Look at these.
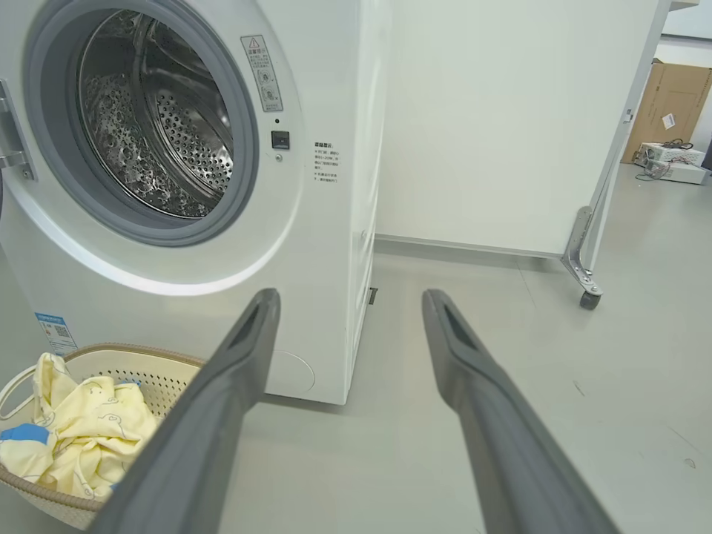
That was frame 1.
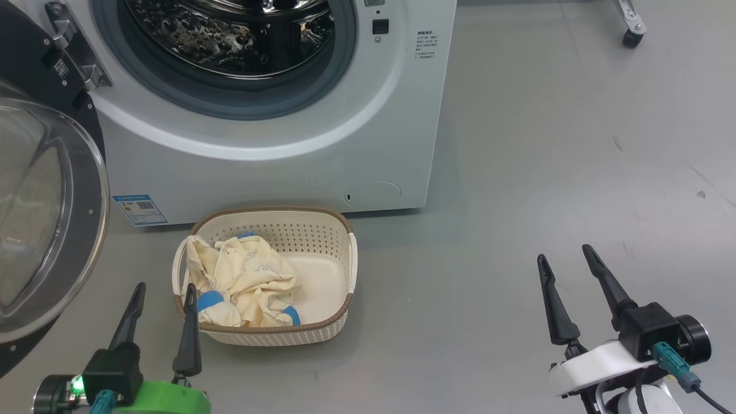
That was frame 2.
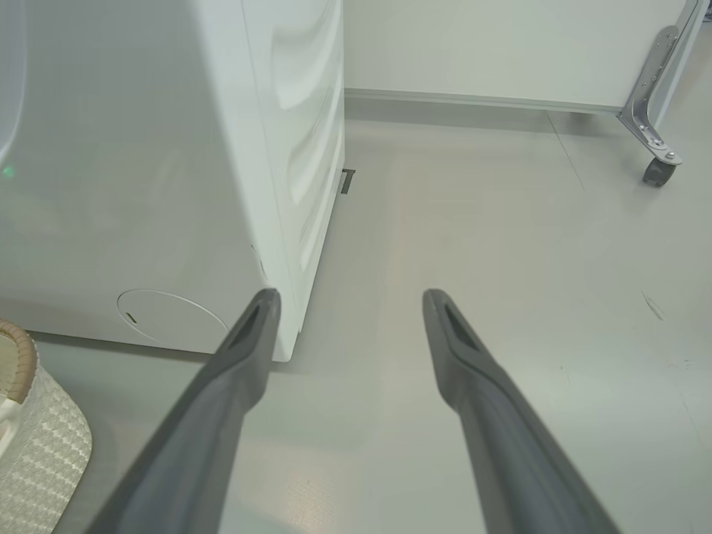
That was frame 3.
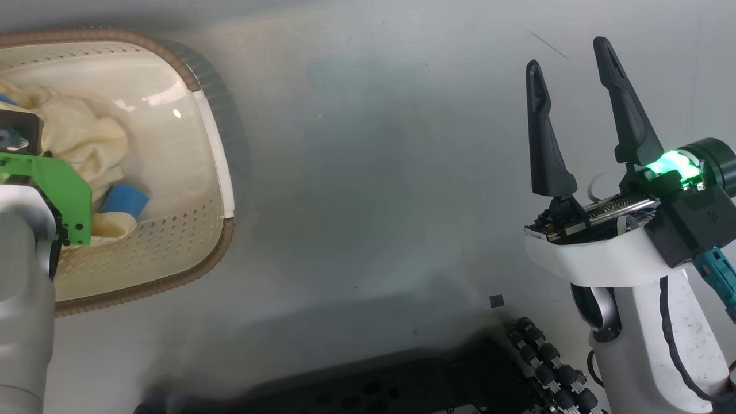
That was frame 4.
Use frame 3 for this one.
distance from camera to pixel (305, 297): 45.0 cm
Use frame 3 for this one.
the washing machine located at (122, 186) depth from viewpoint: 23.4 cm
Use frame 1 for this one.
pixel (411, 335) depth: 84.6 cm
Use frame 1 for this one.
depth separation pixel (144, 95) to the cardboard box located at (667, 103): 169.8 cm
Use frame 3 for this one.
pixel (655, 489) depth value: 32.7 cm
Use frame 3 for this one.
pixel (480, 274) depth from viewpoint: 52.4 cm
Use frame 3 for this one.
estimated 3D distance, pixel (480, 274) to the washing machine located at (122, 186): 44.3 cm
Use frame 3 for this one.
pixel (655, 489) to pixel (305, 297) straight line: 40.1 cm
